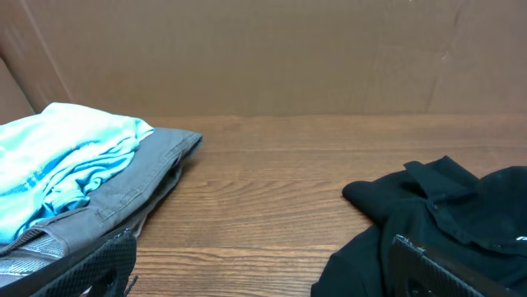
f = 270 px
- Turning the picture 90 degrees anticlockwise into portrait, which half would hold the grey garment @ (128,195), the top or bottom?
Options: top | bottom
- bottom
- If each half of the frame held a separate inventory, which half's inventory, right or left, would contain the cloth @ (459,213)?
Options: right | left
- right
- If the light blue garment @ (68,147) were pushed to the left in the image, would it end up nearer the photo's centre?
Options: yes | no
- no
